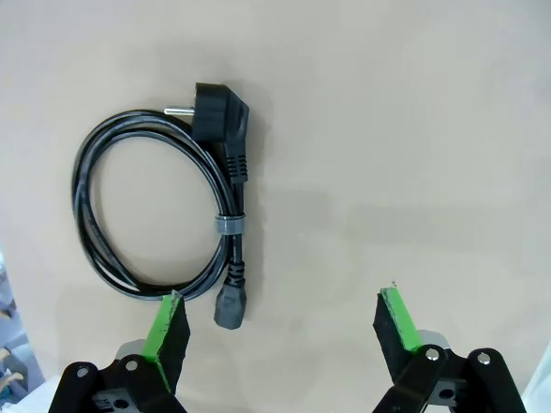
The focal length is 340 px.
nearer to lens (the chunky plug near [217, 116] / point [133, 230]) ... chunky plug near [217, 116]
viewer distance to point [528, 295] (inches) ... 9
point [22, 18] / point [394, 113] distance (inches) ... 14
distance from camera to point [22, 18] (inches) ... 9
point [394, 113] observed depth (inches) ... 8
further back: point [537, 181] or point [116, 274] ... point [116, 274]
